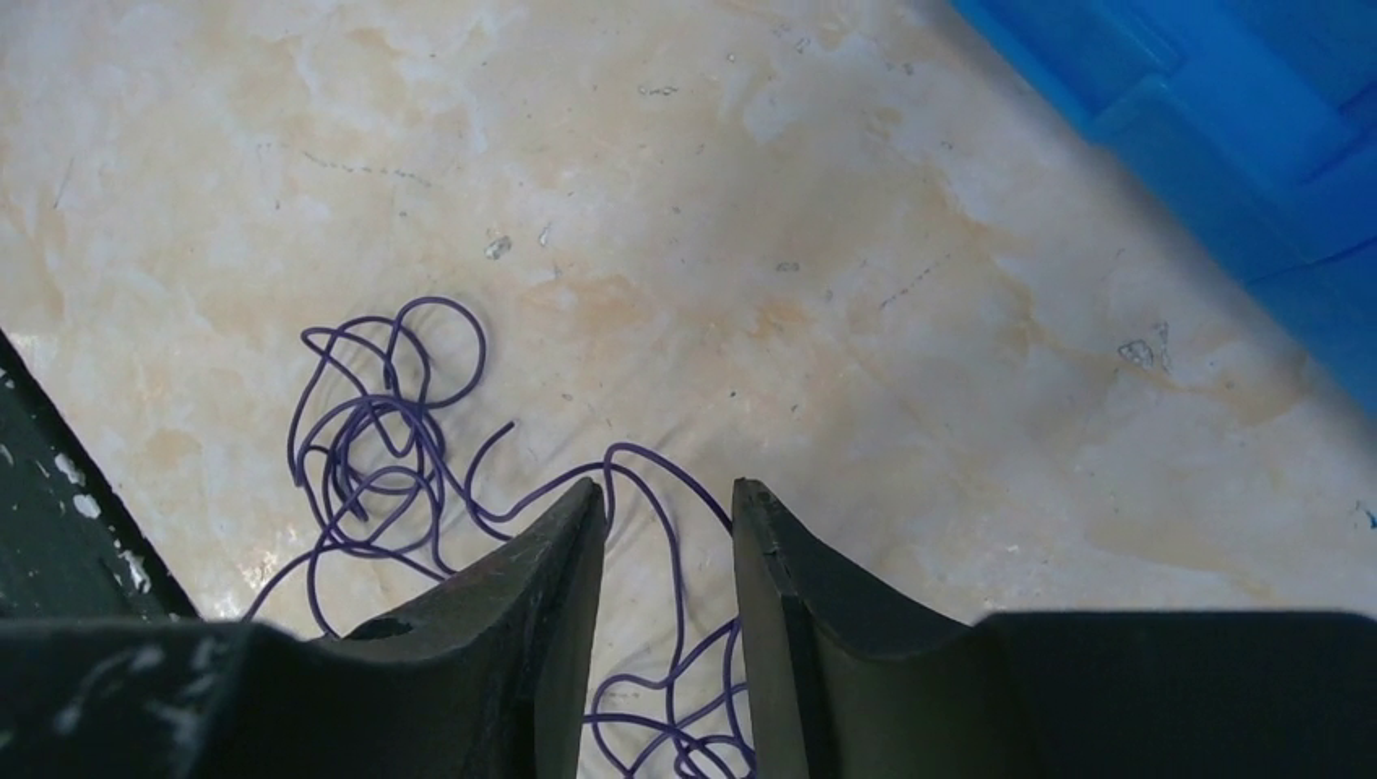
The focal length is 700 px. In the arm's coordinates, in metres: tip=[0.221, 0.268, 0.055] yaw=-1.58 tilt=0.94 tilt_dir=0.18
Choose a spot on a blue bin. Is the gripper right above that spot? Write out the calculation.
Blue bin: pixel (1221, 88)
Spot straight below the gripper: (713, 477)
Offset right in the image ≈ 0.097 m
Offset up in the image ≈ 0.069 m
Image right, in the arm's axes = (cos(yaw), sin(yaw)) = (cos(-1.58), sin(-1.58)) = (-0.009, -1.000)
Image up, in the arm's axes = (-sin(yaw), cos(yaw)) = (1.000, -0.009)
Move = offset right · image right + offset up · image up = 0.097 · (-0.009, -1.000) + 0.069 · (1.000, -0.009) = (0.068, -0.098) m
Target = tip + move = (0.221, 0.268) + (0.068, -0.098) = (0.289, 0.170) m
Length of the move = √(0.068² + (-0.098)²) = 0.119 m
Lined up (within 0.02 m)? 0.119 ≥ 0.02, so no
